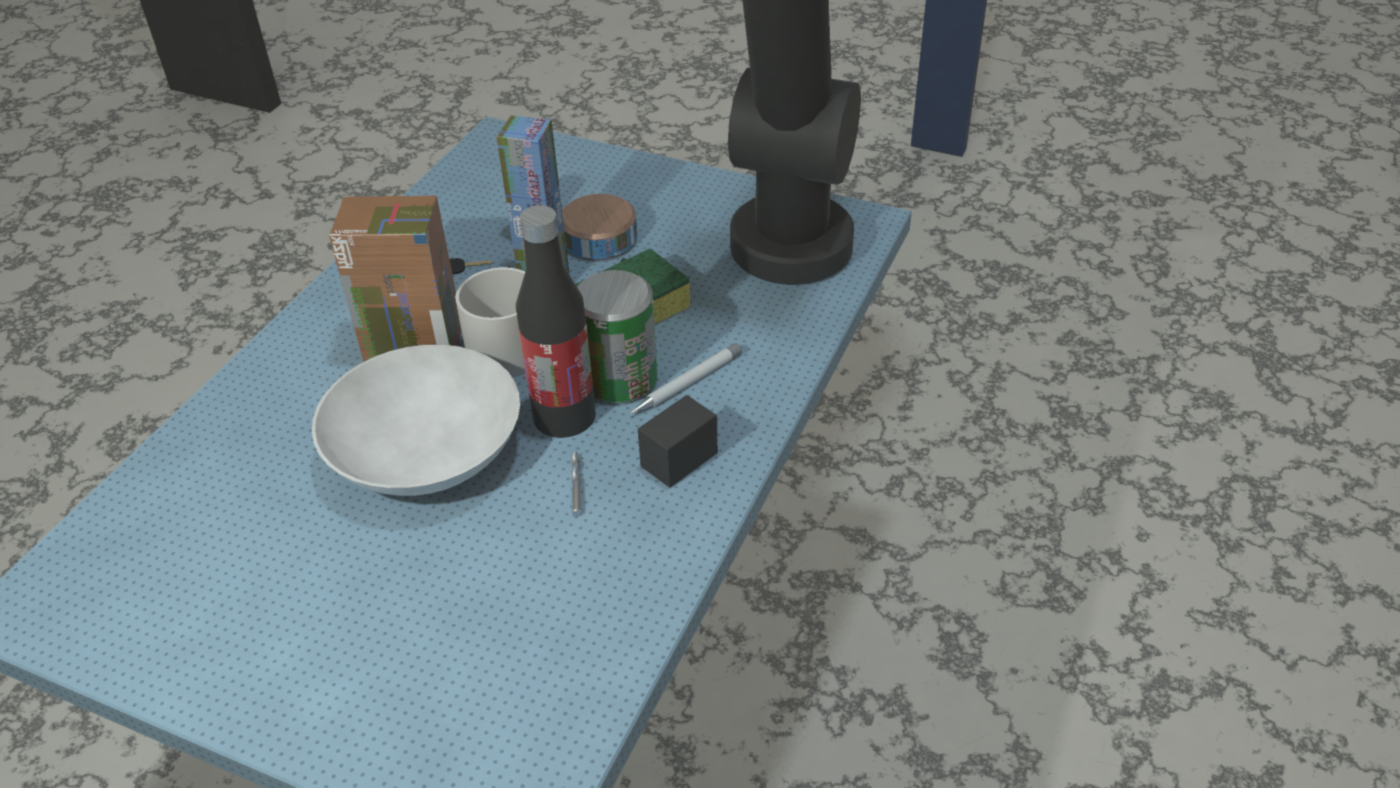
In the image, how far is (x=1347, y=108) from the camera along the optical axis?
9.157 ft

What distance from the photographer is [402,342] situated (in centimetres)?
124.6

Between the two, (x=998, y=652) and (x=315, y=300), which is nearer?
(x=315, y=300)

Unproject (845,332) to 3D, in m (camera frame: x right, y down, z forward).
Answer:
(0.148, -0.063, 1.295)

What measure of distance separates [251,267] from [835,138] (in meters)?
1.58

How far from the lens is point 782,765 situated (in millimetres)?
1650

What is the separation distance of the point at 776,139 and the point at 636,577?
18.22 inches

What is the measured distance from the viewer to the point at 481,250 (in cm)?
141.0

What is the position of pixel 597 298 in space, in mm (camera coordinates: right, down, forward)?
(-94, -88, 1167)

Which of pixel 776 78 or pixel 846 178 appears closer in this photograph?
pixel 776 78

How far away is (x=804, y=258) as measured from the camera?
4.358 feet

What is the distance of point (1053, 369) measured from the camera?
2193 millimetres

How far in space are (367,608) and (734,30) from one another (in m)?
2.36

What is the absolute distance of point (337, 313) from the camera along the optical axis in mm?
1334

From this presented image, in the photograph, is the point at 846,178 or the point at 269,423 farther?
the point at 846,178

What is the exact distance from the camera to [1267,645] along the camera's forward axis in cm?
176.8

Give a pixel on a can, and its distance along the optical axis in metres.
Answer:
[599,226], 1.378 metres

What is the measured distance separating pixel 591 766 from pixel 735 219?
652 mm
